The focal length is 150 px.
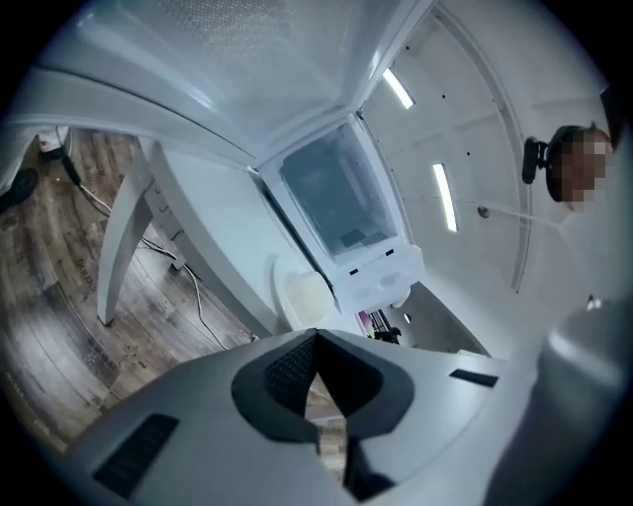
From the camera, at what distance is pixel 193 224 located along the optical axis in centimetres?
10.0

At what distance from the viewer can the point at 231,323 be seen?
0.849 metres

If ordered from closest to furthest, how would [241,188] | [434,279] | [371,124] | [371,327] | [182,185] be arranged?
1. [182,185]
2. [241,188]
3. [371,327]
4. [434,279]
5. [371,124]

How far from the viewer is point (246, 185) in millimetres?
234

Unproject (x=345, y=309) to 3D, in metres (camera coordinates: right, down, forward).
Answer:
(0.084, 0.145, 0.379)

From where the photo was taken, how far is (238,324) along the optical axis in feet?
2.921

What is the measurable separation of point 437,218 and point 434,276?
4.833 feet

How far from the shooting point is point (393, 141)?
304.4cm

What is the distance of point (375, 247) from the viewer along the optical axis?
1.144 feet

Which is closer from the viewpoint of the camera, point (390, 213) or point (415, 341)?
point (390, 213)

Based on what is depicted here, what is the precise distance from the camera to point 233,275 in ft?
0.385

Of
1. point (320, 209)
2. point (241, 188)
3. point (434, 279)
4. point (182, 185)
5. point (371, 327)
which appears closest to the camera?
point (182, 185)

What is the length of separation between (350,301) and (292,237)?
21.7 cm

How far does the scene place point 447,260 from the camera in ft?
9.401

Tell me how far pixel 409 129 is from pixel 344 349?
13.580 feet

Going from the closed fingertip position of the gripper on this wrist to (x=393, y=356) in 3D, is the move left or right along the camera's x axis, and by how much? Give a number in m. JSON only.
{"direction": "right", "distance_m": 0.031}

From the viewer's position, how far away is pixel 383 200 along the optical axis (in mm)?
310

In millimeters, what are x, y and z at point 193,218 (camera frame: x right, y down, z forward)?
(-96, -29, 98)

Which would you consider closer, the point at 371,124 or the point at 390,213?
the point at 390,213

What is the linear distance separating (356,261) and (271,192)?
0.251m

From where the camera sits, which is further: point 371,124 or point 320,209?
point 371,124

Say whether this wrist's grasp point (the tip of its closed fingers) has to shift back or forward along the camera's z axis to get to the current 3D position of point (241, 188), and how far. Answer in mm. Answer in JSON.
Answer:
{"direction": "forward", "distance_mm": 97}

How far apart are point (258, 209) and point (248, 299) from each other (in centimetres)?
16.3

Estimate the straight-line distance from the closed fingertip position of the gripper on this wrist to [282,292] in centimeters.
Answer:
7.0

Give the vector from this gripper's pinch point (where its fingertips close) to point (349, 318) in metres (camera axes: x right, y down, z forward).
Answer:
(0.114, 0.165, 0.373)

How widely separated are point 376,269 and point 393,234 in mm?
97

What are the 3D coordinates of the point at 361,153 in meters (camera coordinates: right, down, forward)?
(0.100, -0.216, 0.272)
